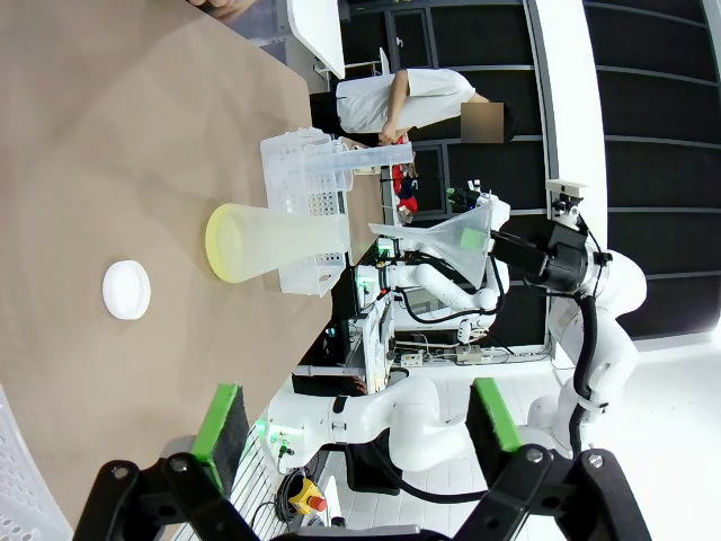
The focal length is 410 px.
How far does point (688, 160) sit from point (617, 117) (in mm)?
1157

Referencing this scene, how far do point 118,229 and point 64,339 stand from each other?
115 mm

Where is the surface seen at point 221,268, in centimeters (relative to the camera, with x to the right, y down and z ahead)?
(-17.1, -1.2, 48.9)

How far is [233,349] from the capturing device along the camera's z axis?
0.527 m

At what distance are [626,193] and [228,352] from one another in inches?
191.05

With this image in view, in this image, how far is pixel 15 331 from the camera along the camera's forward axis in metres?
0.206

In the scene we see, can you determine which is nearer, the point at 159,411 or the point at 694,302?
the point at 159,411

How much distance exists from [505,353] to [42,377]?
529.3cm

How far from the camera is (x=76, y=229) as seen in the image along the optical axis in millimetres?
271

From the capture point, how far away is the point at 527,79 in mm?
3868

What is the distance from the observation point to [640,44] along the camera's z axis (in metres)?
3.332

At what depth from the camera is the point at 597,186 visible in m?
3.965

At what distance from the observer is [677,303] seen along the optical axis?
13.872 feet

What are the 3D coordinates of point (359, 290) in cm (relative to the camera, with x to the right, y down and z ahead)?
(0.5, 6.0, 202.2)

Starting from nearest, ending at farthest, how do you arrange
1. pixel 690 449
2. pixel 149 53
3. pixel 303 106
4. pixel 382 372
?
1. pixel 149 53
2. pixel 303 106
3. pixel 382 372
4. pixel 690 449

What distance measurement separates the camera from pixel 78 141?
0.267 m

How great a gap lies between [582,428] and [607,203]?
14.579 feet

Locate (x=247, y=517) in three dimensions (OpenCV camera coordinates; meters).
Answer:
(-0.238, 0.512, 0.745)

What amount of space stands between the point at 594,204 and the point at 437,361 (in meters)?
2.754

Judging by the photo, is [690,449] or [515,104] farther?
[515,104]

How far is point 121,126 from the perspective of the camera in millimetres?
318

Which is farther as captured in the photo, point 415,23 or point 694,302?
point 694,302

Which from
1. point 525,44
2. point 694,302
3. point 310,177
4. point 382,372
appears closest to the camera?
point 310,177
